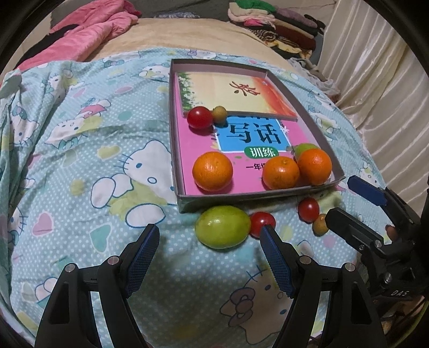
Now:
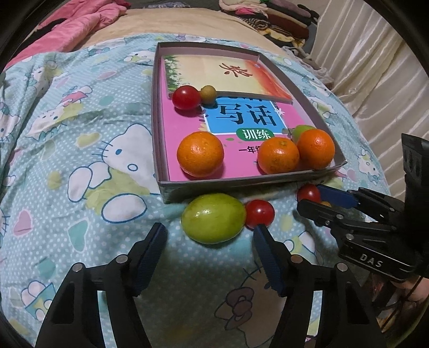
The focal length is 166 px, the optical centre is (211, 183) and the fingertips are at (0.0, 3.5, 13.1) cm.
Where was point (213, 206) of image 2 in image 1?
[222, 216]
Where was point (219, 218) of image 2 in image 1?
[227, 226]
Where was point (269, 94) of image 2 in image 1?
[275, 112]
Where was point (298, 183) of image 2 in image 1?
[298, 197]
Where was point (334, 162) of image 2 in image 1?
[333, 177]
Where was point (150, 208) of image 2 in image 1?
[168, 216]
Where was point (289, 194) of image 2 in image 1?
[290, 207]
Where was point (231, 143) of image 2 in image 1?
[239, 160]
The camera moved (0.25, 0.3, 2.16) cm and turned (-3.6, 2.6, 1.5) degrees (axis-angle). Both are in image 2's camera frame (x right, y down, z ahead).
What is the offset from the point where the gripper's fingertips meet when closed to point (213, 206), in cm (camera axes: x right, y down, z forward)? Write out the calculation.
Match in image 1: (222, 216)
Lens distortion: small
Corrected for the turn = (222, 216) rotated by (3.6, -2.6, -1.5) degrees = (215, 205)
Parallax in x = 215 - 213 = 2 px, too small to triangulate
Depth ≈ 11.3 cm
Right of the camera = (x - centre x) × depth / focal length = (213 - 211) × 11.3 / 166 = 0.1 cm
Down from the camera = (y - centre y) × depth / focal length = (206 - 183) × 11.3 / 166 = 1.6 cm
Offset = (right, down, depth) - fingertips = (0.1, 1.6, 11.3) - (0.0, 3.5, 13.1) = (0.1, -1.9, -1.8) cm
Between the fingers? no
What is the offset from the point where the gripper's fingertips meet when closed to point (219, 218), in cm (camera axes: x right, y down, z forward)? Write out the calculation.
Match in image 1: (227, 226)
Lens distortion: small
Corrected for the turn = (227, 226) rotated by (3.6, -2.6, -1.5) degrees = (220, 215)
Parallax in y = 215 - 218 = -3 px, too small to triangulate
Depth ≈ 11.1 cm
Right of the camera = (x - centre x) × depth / focal length = (219 - 211) × 11.1 / 166 = 0.5 cm
Down from the camera = (y - centre y) × depth / focal length = (218 - 183) × 11.1 / 166 = 2.3 cm
Offset = (right, down, depth) - fingertips = (0.5, 2.3, 11.1) - (0.0, 3.5, 13.1) = (0.5, -1.2, -2.0) cm
Between the fingers? maybe
